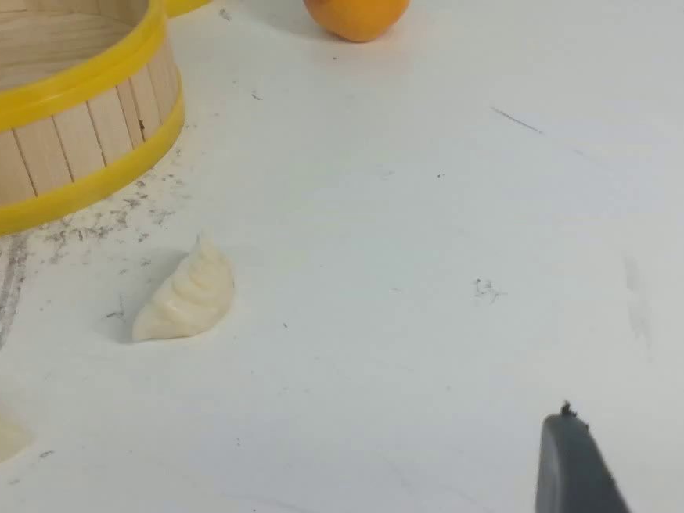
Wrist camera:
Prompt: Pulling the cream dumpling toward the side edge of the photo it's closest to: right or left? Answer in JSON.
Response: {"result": "left"}

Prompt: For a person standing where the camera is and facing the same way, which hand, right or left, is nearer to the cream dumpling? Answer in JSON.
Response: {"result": "left"}

